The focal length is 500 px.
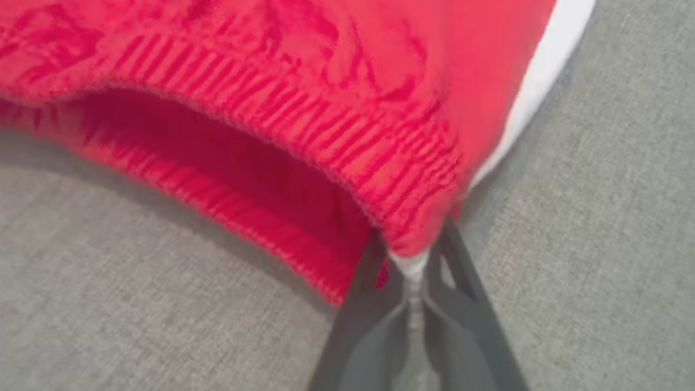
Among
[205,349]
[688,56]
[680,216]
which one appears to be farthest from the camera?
[688,56]

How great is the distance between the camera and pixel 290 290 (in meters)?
0.125

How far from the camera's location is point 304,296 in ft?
0.406

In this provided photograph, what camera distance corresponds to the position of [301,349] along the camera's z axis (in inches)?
4.65

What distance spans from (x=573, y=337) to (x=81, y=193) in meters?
0.129

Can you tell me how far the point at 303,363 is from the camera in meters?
0.116

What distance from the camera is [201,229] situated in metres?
0.132

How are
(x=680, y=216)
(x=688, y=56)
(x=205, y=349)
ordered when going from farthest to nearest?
(x=688, y=56) → (x=680, y=216) → (x=205, y=349)

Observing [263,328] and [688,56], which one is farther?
[688,56]

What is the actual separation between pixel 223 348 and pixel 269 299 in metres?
0.015

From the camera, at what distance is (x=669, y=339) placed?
4.98 inches

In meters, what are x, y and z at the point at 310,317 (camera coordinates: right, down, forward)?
(-0.008, 0.029, 0.122)

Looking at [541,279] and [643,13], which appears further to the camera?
[643,13]

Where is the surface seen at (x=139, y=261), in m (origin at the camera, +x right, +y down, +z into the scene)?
(-0.049, 0.015, 0.128)

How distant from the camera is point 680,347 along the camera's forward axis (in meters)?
0.127

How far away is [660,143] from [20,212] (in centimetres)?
18.2

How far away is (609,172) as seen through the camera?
14.3cm

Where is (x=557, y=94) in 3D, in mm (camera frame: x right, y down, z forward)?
(68, -33, 156)

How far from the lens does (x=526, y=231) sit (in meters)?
0.133

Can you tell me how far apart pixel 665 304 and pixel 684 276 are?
1.2cm

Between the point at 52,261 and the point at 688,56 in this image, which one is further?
the point at 688,56

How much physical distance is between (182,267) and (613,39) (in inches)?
6.20

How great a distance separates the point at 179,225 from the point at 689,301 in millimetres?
141
